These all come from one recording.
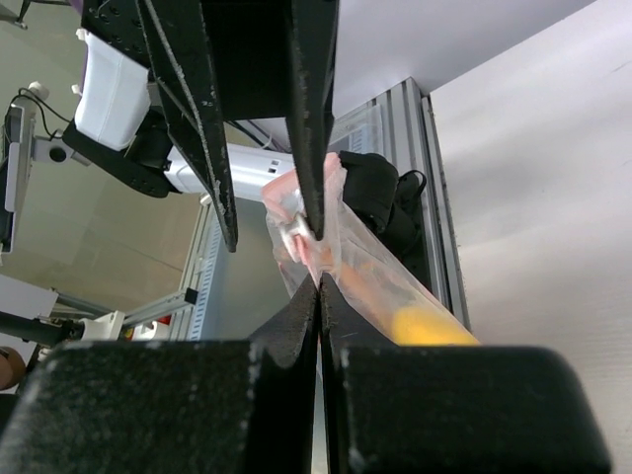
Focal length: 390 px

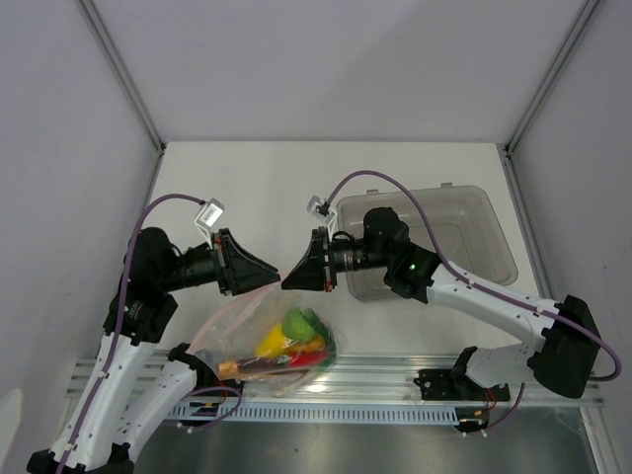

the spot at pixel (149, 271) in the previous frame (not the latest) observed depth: 182.3 centimetres
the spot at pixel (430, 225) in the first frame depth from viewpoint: 49.3 centimetres
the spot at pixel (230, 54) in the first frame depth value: 16.3 centimetres
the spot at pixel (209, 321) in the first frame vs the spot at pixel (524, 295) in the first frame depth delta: 34.6 centimetres
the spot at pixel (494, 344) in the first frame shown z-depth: 38.6 centimetres
